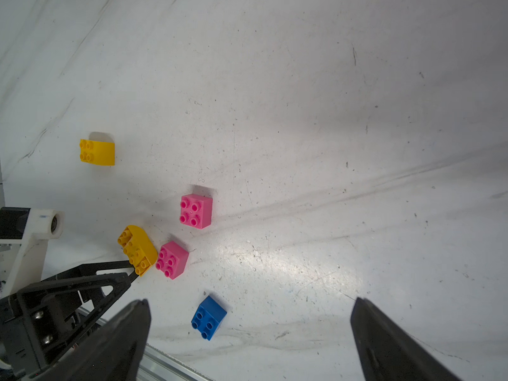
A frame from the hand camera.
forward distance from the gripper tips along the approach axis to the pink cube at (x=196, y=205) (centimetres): 14
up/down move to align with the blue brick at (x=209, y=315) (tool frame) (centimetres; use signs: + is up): -15
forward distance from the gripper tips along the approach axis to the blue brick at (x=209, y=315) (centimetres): 10
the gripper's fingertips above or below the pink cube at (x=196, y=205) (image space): below
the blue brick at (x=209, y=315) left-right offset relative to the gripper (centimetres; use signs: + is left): 5
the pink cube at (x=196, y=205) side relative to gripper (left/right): left
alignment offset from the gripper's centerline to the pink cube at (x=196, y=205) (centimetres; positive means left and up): (6, -3)
